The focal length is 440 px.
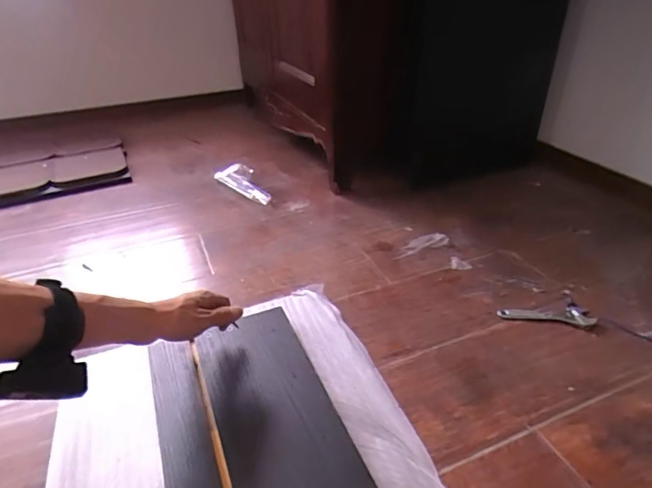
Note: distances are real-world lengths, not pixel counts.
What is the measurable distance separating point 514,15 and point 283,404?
69.7 cm

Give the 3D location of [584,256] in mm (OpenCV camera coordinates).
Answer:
(482, 23, 822)

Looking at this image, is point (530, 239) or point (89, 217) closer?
point (530, 239)

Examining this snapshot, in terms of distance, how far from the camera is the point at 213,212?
3.401ft

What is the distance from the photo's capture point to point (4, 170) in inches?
44.82

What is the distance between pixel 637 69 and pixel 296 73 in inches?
30.41

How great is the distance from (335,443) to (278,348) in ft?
0.53

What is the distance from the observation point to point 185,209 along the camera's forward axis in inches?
41.58

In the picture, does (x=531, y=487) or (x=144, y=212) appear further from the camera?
(x=144, y=212)

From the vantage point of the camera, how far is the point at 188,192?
43.95 inches

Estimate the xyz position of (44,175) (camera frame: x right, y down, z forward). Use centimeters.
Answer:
(-71.9, -17.5, 111.9)

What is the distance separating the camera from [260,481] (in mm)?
471

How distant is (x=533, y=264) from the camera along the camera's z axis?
823mm

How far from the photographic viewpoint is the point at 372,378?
61.4cm

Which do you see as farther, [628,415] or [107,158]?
[107,158]

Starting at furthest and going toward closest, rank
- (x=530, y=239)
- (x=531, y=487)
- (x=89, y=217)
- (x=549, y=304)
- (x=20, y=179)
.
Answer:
1. (x=20, y=179)
2. (x=89, y=217)
3. (x=530, y=239)
4. (x=549, y=304)
5. (x=531, y=487)

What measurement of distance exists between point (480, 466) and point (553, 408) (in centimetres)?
13.7

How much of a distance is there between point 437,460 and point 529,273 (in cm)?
41.8

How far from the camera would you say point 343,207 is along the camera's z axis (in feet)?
3.38

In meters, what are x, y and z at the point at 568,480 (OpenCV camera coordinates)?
(0.272, 0.265, 0.493)

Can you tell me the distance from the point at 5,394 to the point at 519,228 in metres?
0.90

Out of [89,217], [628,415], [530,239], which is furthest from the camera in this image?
[89,217]

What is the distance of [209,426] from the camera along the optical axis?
0.53 metres
